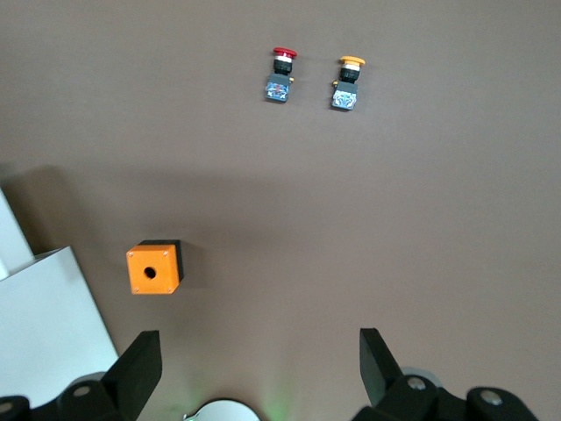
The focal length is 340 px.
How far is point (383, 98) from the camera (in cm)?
55.5
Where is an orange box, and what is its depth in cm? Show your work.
Position in the image: (155, 267)
Edge pixels: (128, 271), (179, 266)
Apparent size = sqrt((179 - 128)^2 + (271 - 266)^2) = 51 px
Actual size ≈ 8.4 cm
Distance from the camera = focal length * actual size / apparent size = 340 * 8.4 / 51 = 56.0 cm
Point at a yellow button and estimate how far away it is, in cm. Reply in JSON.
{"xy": [348, 83], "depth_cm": 52.8}
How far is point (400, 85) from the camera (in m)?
0.550
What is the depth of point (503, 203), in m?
0.587
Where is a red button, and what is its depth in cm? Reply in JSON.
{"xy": [280, 76], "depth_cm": 52.7}
